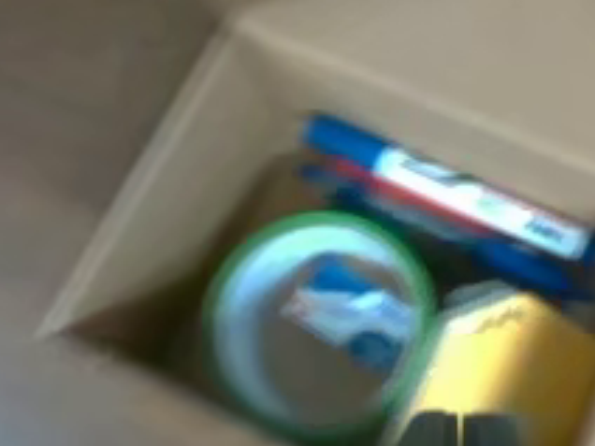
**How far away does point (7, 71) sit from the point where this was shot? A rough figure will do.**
It's about 50 centimeters away.

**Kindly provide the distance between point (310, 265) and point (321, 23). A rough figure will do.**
Somewhere around 11 centimeters.

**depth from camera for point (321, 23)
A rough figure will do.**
About 35 centimeters from the camera.

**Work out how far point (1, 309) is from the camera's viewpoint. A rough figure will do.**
I'd estimate 46 centimeters.

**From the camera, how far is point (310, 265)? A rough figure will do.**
Roughly 41 centimeters from the viewpoint.

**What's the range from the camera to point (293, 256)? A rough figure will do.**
Its depth is about 40 centimeters.

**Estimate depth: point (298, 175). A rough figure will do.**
Roughly 44 centimeters from the viewpoint.

